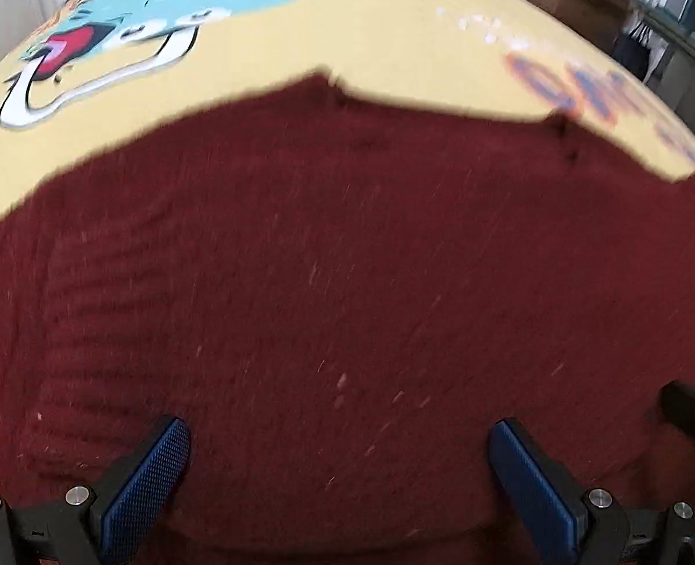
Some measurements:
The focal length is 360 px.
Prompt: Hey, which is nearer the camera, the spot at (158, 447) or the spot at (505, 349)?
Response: the spot at (158, 447)

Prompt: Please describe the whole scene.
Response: A dark red textile with a ribbed section on the left and small pale flecks fills most of the view. Beyond it, a yellow surface bears a cartoon figure with an open mouth and some blurred markings. Two gripper fingers with blue textured pads extend into the lower part of the image.

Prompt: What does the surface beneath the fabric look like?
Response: It is a pale yellow surface decorated with colourful cartoon-style artwork.

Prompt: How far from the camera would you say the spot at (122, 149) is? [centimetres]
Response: around 18.2 centimeters

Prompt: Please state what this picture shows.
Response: The picture shows a dark red piece of knitted fabric, possibly a garment, spread out on a yellow surface with cartoon artwork, with a gripper's fingers at the lower edge.

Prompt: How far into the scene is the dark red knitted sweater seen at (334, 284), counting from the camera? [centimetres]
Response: around 14.4 centimeters

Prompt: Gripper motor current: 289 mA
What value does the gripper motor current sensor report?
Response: The gripper motor current sensor reports 289 mA.

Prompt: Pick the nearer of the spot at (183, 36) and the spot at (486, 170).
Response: the spot at (486, 170)

